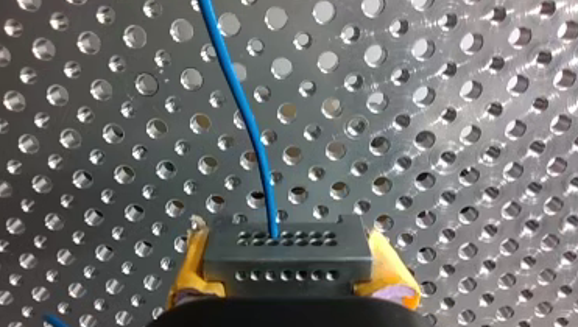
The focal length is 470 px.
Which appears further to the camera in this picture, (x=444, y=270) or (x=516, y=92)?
(x=444, y=270)

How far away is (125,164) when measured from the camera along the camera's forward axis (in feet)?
0.72

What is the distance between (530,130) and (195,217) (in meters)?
0.16

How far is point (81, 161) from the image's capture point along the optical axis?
0.717 ft

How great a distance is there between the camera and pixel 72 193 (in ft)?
0.73

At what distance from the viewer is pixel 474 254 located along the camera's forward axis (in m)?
0.24

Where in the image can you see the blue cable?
[239,101]

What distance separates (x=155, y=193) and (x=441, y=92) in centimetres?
14.0

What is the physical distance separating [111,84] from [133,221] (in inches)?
2.64

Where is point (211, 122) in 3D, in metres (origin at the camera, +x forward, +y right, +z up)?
(0.213, -0.035, 0.019)

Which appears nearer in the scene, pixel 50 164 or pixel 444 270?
pixel 50 164

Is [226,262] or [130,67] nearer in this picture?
[226,262]

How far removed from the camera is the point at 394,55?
0.669ft

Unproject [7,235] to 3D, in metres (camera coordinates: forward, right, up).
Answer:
(0.231, -0.141, -0.036)

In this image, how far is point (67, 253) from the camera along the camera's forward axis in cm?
23.6

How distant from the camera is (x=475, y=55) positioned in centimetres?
20.4

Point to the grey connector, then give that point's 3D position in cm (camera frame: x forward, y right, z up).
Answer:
(285, 256), at (11.5, -0.1, -2.3)

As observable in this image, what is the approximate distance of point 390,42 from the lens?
7.96 inches

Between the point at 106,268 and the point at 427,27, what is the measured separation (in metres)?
0.19
